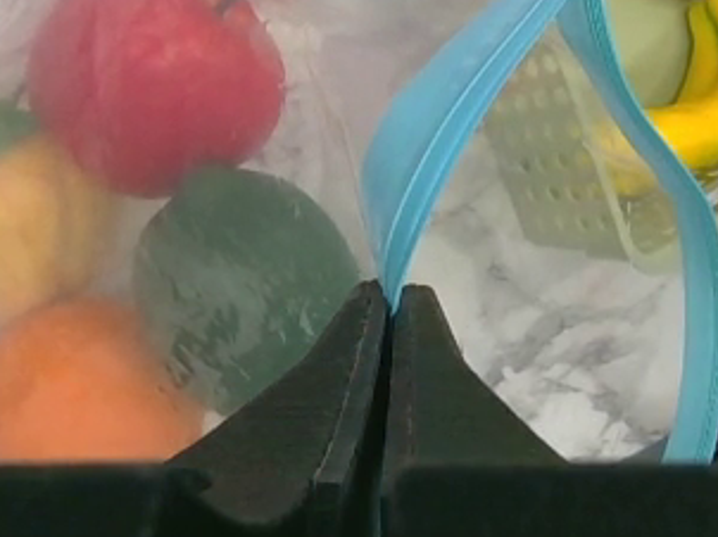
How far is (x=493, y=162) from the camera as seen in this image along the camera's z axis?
46.4 cm

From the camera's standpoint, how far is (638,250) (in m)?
0.40

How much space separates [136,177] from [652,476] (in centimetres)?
26.7

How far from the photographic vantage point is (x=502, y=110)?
43.7cm

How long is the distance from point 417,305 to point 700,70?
43.1cm

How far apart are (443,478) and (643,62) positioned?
19.95 inches

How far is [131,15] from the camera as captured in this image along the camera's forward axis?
27.1 cm

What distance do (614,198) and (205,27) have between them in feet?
0.65

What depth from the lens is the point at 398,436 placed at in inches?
3.43

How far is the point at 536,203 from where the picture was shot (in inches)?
17.58

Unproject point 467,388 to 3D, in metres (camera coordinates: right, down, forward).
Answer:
(0.011, 0.012, 0.099)

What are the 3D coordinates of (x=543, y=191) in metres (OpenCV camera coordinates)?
(0.088, -0.037, 0.437)

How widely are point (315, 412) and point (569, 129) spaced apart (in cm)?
32.3

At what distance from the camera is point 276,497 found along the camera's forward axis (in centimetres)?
7.1

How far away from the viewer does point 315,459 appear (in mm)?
81

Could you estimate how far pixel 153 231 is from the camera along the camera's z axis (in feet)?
0.95

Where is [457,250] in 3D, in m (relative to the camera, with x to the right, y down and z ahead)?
(0.049, -0.009, 0.456)

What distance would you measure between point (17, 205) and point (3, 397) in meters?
0.06
